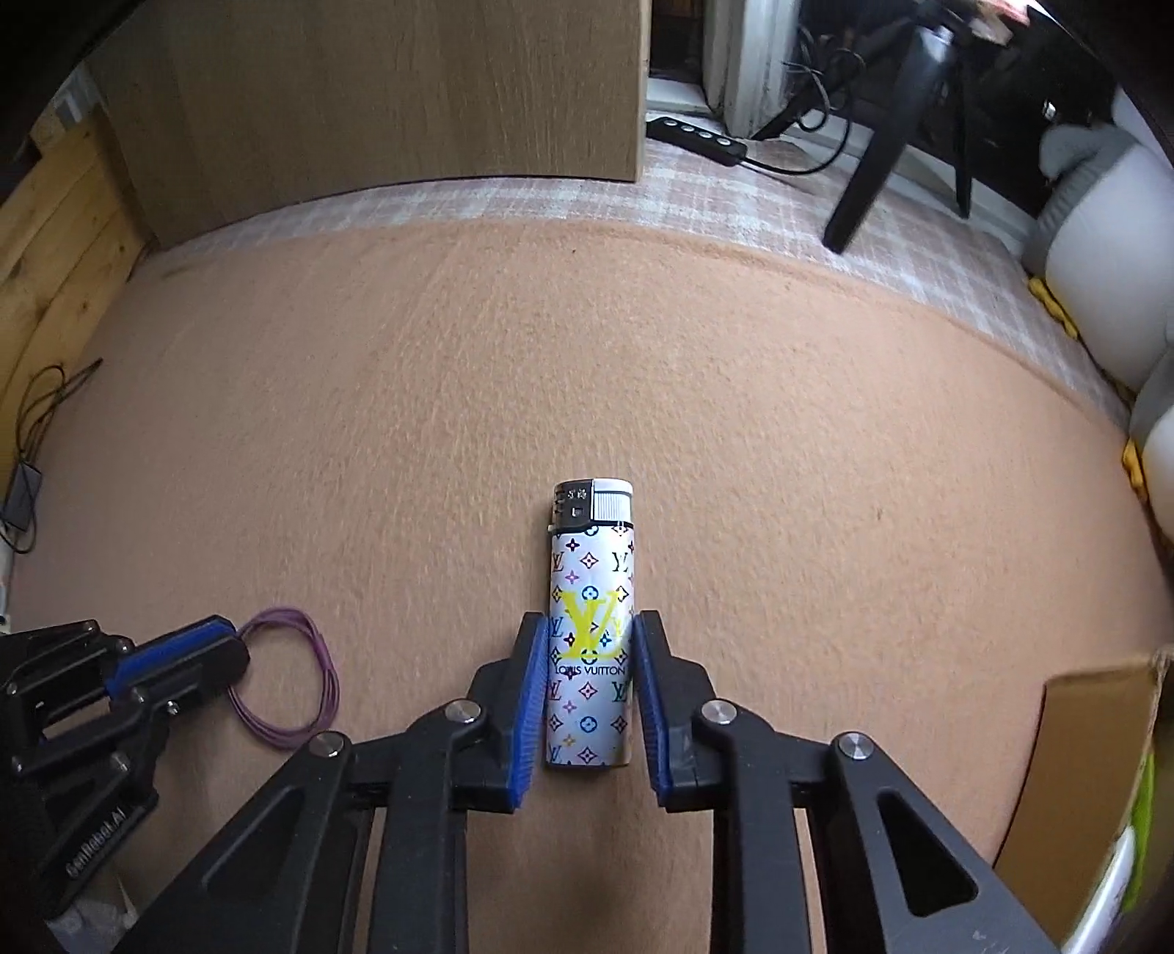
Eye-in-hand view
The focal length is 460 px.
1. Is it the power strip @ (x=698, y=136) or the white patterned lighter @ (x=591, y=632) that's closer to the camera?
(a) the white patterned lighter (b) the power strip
a
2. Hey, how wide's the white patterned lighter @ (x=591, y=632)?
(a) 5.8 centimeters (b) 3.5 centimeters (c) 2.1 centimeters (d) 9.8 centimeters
c
